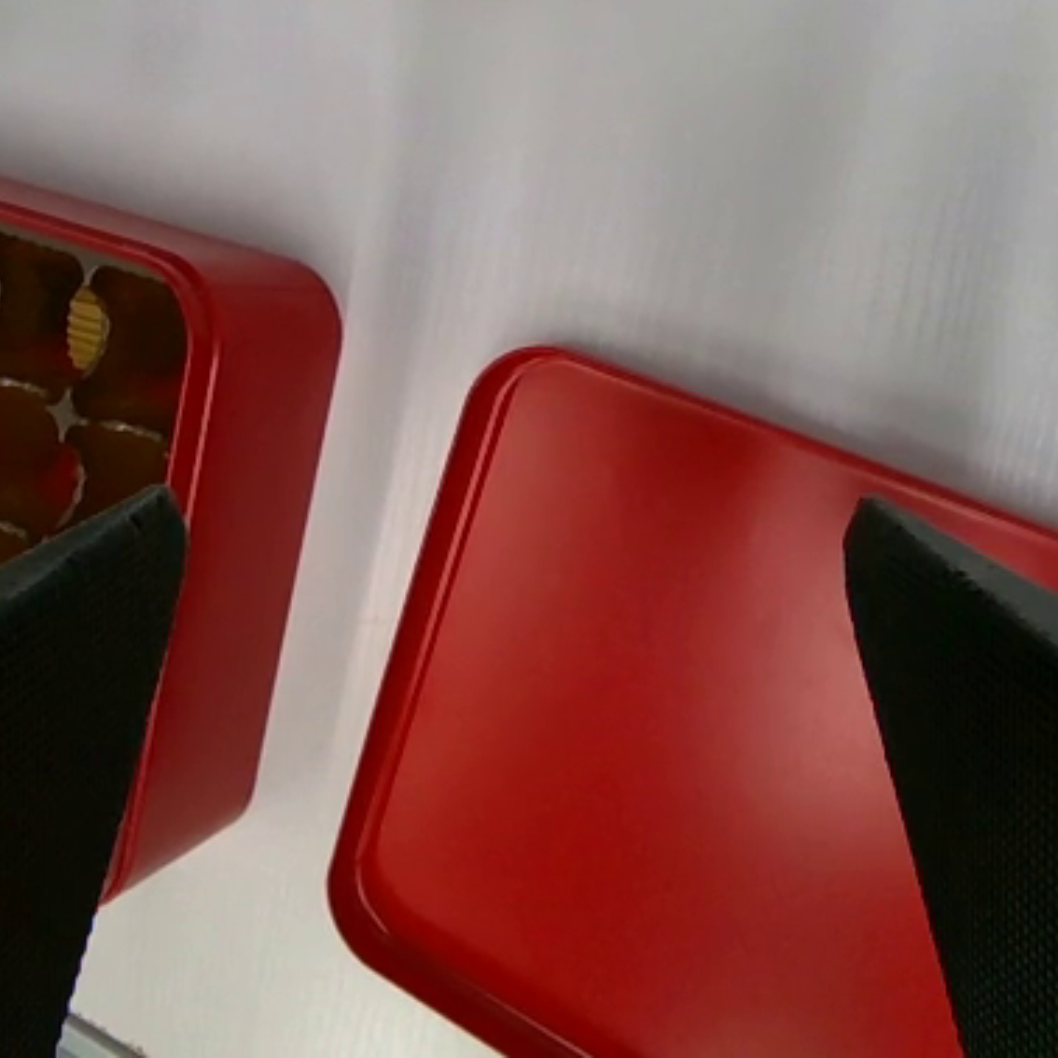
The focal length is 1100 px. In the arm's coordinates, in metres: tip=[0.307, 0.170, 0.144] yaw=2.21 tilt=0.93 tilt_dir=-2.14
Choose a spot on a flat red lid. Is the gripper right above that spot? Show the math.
Flat red lid: at (751, 751)
Going straight down, the gripper lands at: (745, 448)
Gap right in the picture: about 0.002 m
Gap up in the picture: about -0.075 m
Picture right, in the arm's axes = (cos(yaw), sin(yaw)) = (cos(2.21), sin(2.21)) = (-0.597, 0.803)
Picture up, in the arm's axes = (-sin(yaw), cos(yaw)) = (-0.803, -0.597)
Move = gap right * picture right + gap up * picture up = 0.002 * (-0.597, 0.803) + (-0.075) * (-0.803, -0.597) = (0.059, 0.046) m
Target = tip + move = (0.307, 0.170) + (0.059, 0.046) = (0.366, 0.216) m
Distance to move = sqrt(0.059^2 + 0.046^2) = 0.075 m
Lined up (within 0.02 m)? 0.075 >= 0.02, so no
